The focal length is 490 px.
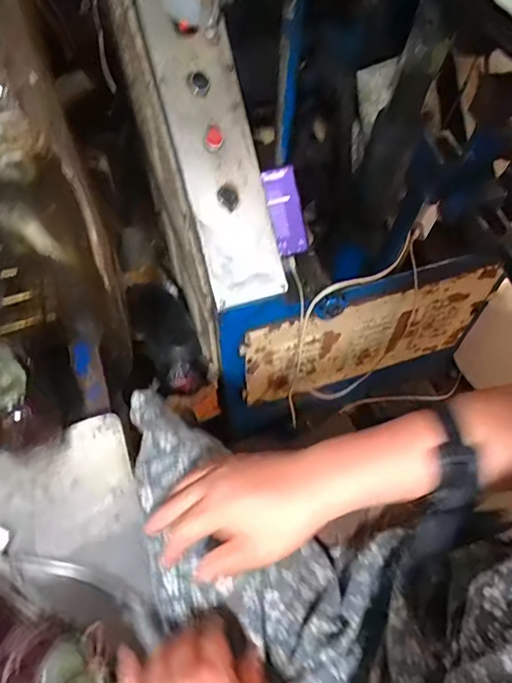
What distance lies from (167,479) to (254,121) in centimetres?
97.7

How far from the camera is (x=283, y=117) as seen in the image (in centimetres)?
78.7

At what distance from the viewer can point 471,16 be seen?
1.627 feet

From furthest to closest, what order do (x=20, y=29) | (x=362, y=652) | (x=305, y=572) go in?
1. (x=20, y=29)
2. (x=305, y=572)
3. (x=362, y=652)

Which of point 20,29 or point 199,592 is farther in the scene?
point 20,29

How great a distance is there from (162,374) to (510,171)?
0.788 metres

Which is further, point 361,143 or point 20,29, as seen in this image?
point 20,29

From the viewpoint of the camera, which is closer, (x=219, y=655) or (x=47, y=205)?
(x=219, y=655)

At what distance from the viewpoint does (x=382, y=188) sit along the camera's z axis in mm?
822

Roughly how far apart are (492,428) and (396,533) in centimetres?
16.6

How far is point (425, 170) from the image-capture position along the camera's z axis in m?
0.665

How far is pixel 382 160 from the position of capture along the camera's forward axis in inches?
31.00

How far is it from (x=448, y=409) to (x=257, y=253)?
0.509 m

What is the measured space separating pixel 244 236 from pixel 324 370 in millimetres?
460

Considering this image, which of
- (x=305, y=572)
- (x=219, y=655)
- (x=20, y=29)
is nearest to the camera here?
(x=219, y=655)

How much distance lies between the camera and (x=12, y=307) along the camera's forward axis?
2.584 ft

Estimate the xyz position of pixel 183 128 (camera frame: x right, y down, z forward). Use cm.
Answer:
(-11.1, -32.7, 74.8)

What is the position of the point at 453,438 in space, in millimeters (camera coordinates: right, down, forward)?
(145, 71, 357)

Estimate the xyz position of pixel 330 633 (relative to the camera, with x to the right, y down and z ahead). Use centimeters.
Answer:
(6.3, 24.6, 41.2)

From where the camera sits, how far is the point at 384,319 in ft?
3.262

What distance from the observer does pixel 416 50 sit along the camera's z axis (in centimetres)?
62.6

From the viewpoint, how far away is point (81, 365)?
2.255 ft

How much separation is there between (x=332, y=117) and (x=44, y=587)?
3.005ft
